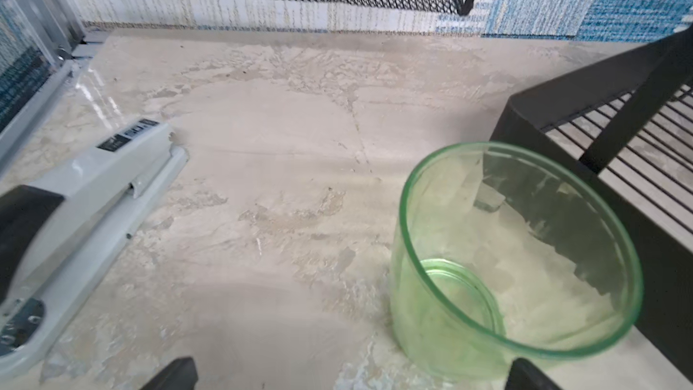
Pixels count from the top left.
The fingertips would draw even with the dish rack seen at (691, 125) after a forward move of 22.9 centimetres.
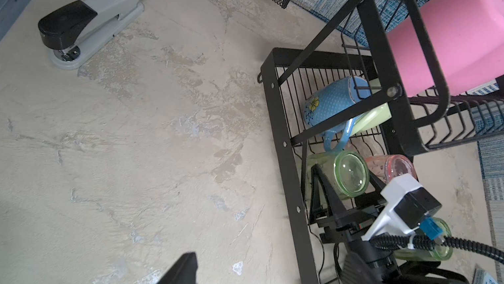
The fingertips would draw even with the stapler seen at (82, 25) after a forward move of 25.0 centimetres.
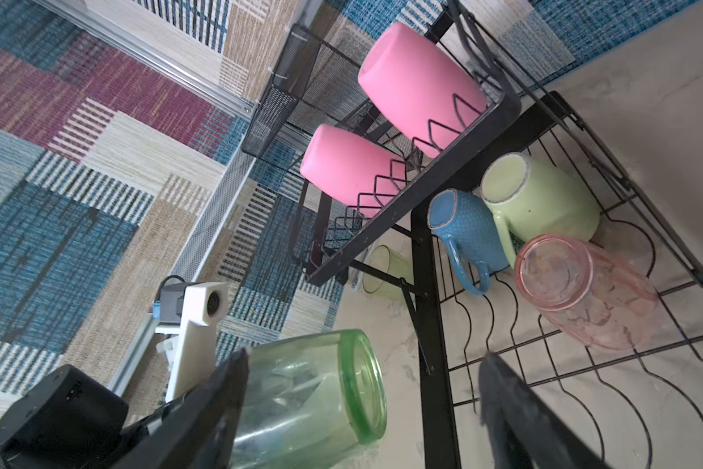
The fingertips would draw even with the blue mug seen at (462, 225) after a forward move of 25.5 centimetres.
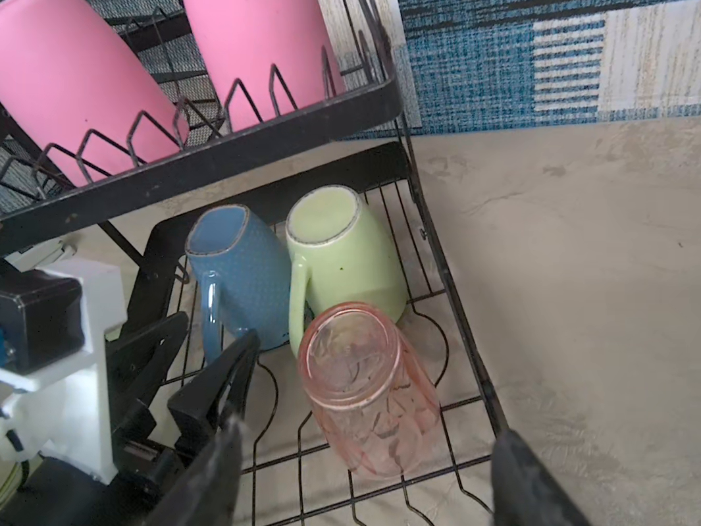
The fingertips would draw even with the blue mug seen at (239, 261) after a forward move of 22.9 centimetres.
